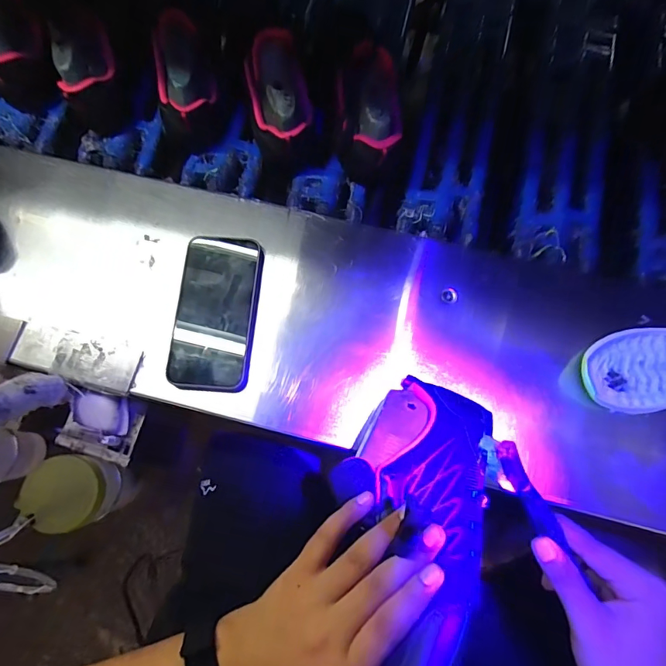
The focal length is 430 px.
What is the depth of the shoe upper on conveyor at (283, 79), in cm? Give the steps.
Opposite edges: (262, 29), (288, 141)
Physical span across the view ≈ 12.8 cm
Span in the image = √((288 − 262)² + (141 − 29)²) = 115 px
Depth = focal length × physical span ÷ span in the image = 430 × 12.8 ÷ 115 = 47.9 cm
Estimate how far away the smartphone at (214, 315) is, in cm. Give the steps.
Opposite edges: (225, 238), (204, 391)
Physical span across the view ≈ 15.9 cm
Span in the image = √((225 − 204)² + (391 − 238)²) = 154 px
Depth = focal length × physical span ÷ span in the image = 430 × 15.9 ÷ 154 = 44.4 cm
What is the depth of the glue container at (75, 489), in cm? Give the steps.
Opposite edges: (18, 494), (135, 494)
Physical span across the view ≈ 13.1 cm
Span in the image = 135 − 18 = 117 px
Depth = focal length × physical span ÷ span in the image = 430 × 13.1 ÷ 117 = 48.1 cm
